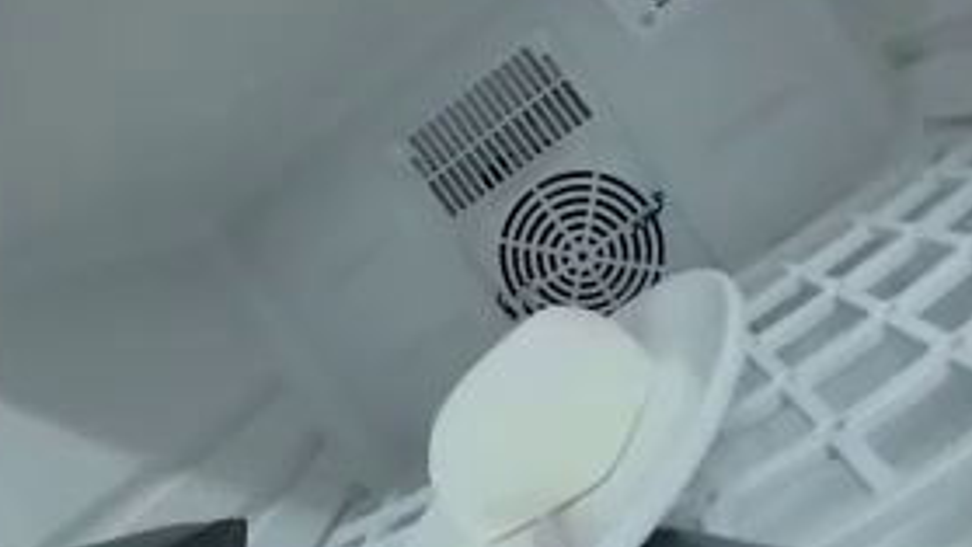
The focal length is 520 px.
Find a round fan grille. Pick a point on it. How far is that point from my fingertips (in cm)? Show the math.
Where the fingertips would meet: pixel (412, 533), depth ~ 10.7 cm
Round fan grille: pixel (583, 238), depth ~ 25.2 cm
Ahead = object depth - fingertip depth = 25.2 - 10.7 = 14.5 cm
Right of the fingertips ~ 7.5 cm
Down from the fingertips ~ -7.6 cm
Total distance = sqrt(ahead**2 + right**2 + down**2) = sqrt(14.5**2 + 7.5**2 + (-7.6)**2) = 18.0 cm
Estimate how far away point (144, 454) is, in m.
0.19
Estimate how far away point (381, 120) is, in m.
0.27
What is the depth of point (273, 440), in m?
0.26
